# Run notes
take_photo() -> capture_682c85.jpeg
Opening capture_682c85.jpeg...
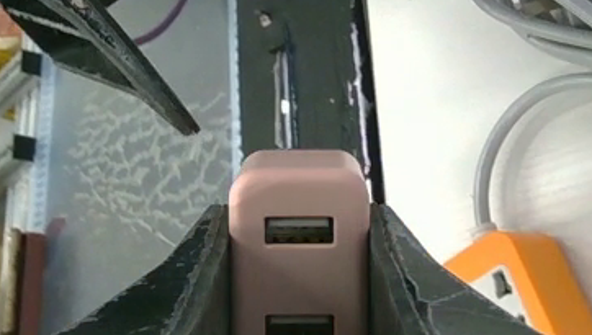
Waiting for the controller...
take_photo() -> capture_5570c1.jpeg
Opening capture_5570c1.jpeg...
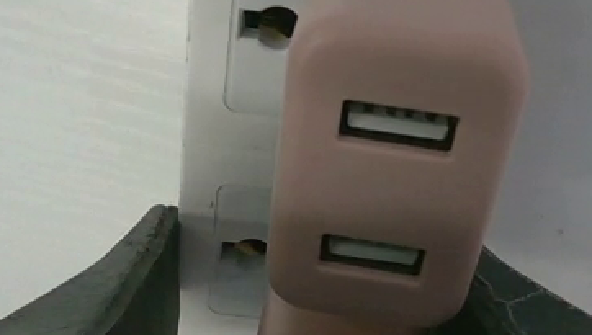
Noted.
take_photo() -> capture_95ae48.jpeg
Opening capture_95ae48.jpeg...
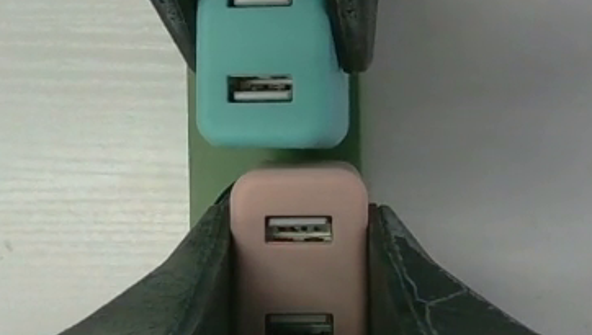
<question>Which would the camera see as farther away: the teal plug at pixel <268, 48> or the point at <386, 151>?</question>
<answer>the point at <386, 151></answer>
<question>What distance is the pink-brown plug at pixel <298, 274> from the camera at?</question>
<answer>0.129 m</answer>
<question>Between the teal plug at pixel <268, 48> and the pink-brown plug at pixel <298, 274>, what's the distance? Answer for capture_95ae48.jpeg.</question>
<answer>0.042 m</answer>
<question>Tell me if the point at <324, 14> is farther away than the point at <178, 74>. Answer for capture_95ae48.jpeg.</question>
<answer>no</answer>
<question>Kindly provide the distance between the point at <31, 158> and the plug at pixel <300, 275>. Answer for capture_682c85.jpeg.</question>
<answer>0.739 m</answer>
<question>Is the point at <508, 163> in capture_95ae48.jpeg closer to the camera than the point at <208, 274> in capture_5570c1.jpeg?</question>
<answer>no</answer>
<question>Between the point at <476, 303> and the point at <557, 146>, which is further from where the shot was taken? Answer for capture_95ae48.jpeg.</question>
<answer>the point at <557, 146></answer>
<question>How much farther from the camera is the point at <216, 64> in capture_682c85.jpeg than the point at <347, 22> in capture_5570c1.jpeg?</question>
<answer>0.461 m</answer>
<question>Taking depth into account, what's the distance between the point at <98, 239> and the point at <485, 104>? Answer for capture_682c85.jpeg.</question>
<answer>0.411 m</answer>
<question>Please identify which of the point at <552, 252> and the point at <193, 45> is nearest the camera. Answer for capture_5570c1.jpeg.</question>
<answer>the point at <193, 45></answer>
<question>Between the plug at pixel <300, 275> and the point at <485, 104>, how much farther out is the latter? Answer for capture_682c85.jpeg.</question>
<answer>0.217 m</answer>
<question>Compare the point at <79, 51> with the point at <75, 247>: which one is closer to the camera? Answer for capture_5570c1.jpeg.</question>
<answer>the point at <79, 51></answer>
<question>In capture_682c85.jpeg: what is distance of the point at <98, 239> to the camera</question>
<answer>0.640 m</answer>
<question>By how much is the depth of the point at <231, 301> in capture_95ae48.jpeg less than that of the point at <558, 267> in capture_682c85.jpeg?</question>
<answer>0.182 m</answer>
